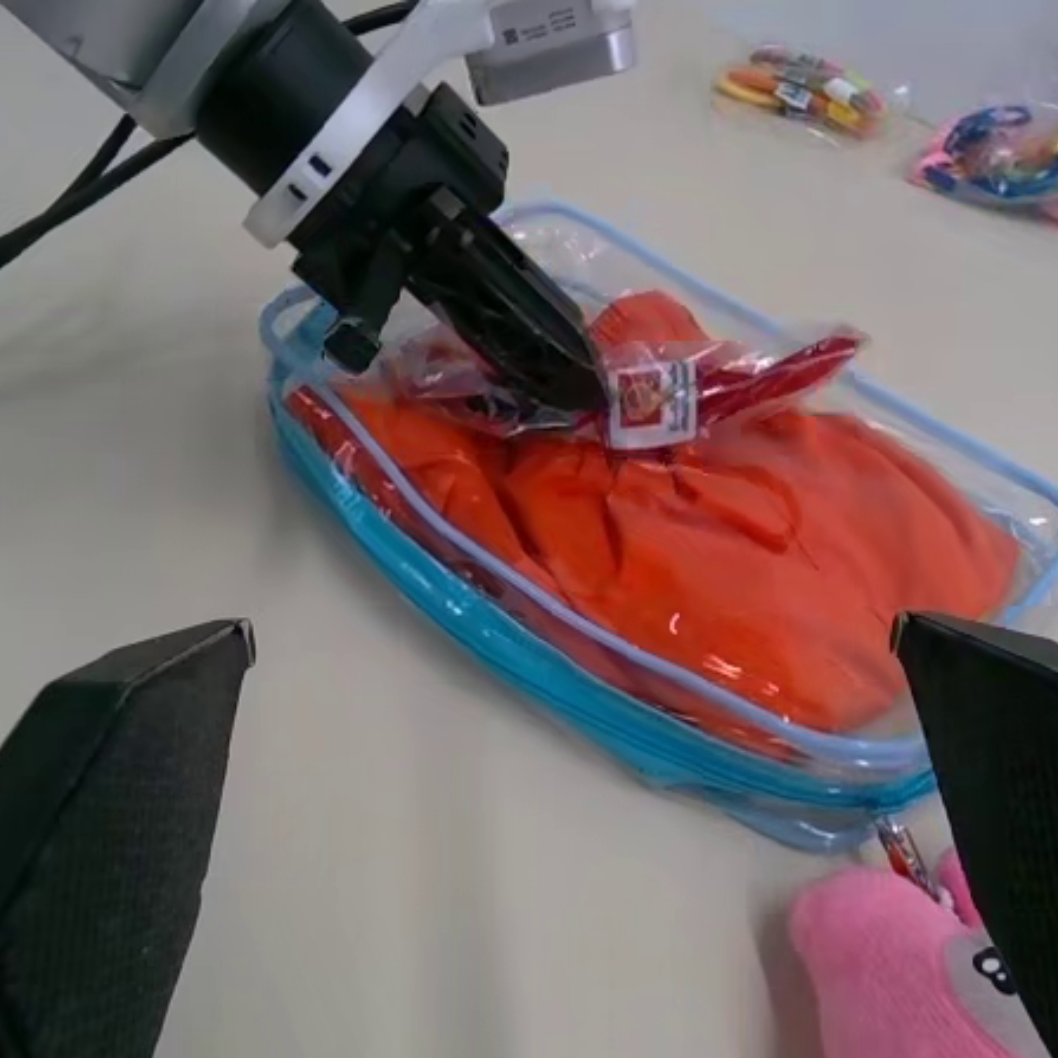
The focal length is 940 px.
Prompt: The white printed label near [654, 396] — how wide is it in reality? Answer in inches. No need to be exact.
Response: 1 in.

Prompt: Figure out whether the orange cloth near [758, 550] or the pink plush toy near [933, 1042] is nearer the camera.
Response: The pink plush toy.

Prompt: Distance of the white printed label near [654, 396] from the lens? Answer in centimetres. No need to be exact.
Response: 29 cm.

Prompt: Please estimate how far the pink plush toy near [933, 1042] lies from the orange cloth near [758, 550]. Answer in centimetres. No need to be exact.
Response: 14 cm.

